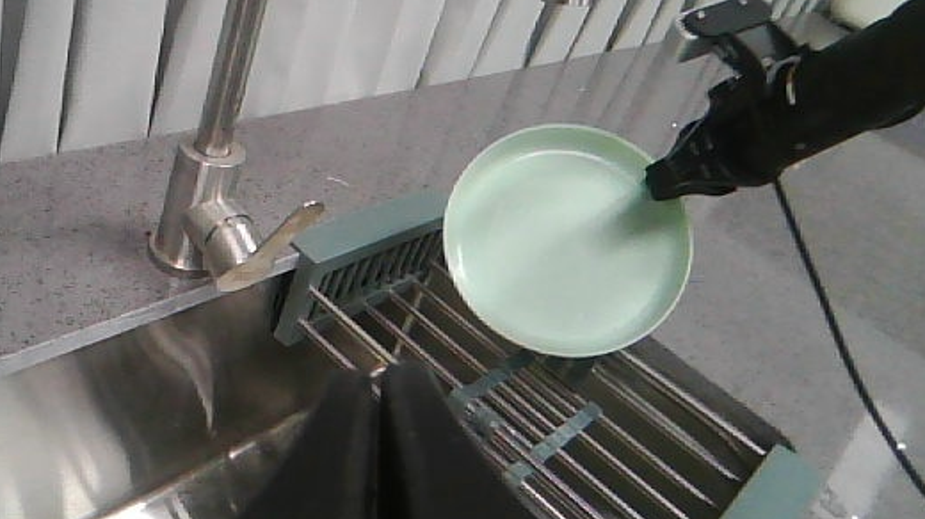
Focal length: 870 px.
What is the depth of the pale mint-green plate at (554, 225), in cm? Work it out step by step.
True span ≈ 16.5 cm
Endpoints: (495, 142), (636, 340)
Apparent span = sqrt((636 - 495)^2 + (340 - 142)^2) = 243 px
Depth = focal length * true span / apparent span = 870 * 16.5 / 243 = 59.1 cm
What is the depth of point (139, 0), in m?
0.636
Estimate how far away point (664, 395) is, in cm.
70.9
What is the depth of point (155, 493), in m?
0.692
